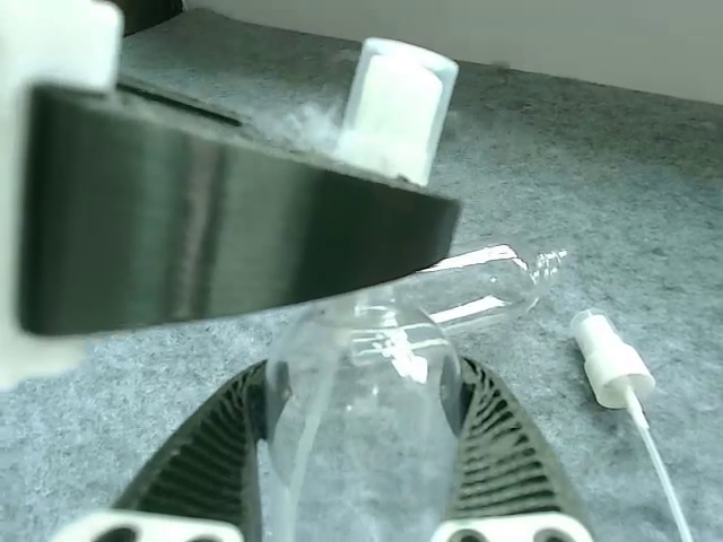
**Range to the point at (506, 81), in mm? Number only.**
444

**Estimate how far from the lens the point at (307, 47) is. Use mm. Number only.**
554

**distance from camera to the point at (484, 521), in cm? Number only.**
7.9

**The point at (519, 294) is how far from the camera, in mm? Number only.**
262

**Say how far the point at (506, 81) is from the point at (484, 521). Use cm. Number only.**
42.9

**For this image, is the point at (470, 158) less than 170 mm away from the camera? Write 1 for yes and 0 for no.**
0

